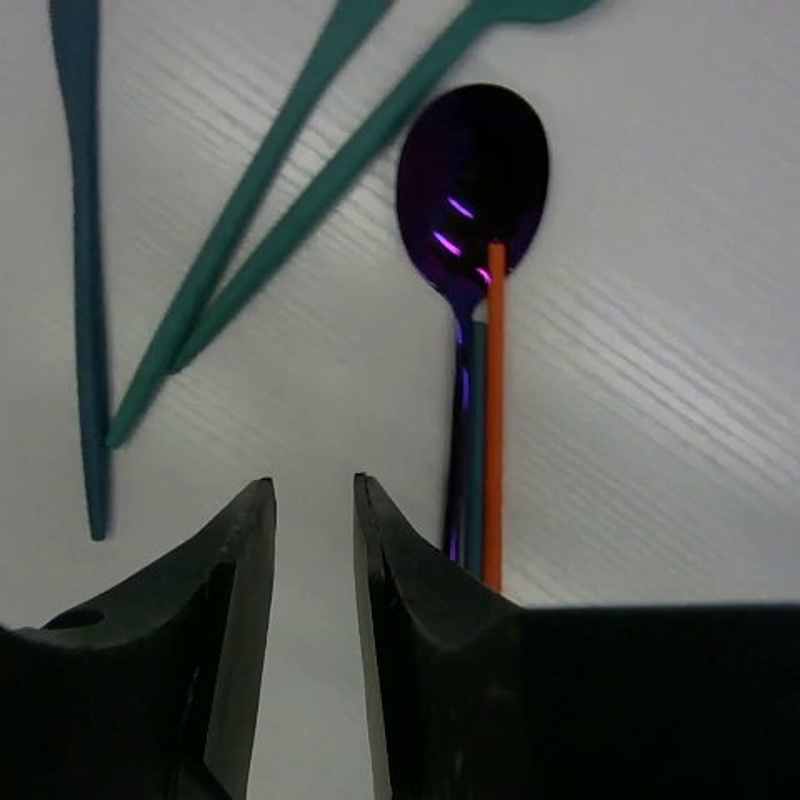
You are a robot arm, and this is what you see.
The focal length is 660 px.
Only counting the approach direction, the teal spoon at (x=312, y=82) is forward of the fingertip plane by 97 mm.
